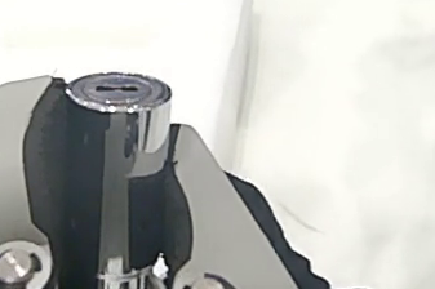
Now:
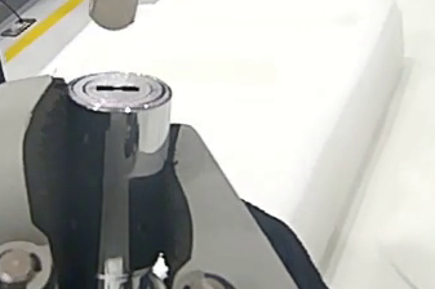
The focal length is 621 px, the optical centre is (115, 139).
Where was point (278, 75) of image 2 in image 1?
[150, 38]
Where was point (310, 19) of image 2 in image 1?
out of view
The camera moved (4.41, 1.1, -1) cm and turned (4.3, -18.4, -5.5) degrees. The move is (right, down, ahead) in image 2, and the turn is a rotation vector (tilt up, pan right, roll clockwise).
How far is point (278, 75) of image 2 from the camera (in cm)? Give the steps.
Same point in image 1: (150, 38)
Lens distortion: small
Without the rotation = (150, 38) rotated by (-4.3, 18.4, 5.5) degrees = (368, 94)
Shift in x = 368 - 278 = 90 px
Pixels from centre = 368 - 115 = 253 px
Depth = (focal length * move right - pixels from centre * move ahead) / shift = (621 * 4.41 - 253 * (-1)) / 90 = (2738.61 - (-253)) / 90 = 2991.61 / 90 = 33.2 cm
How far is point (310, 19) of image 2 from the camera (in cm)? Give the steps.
Same point in image 1: out of view, so can't triangulate
Depth by eye: about 35.7 cm
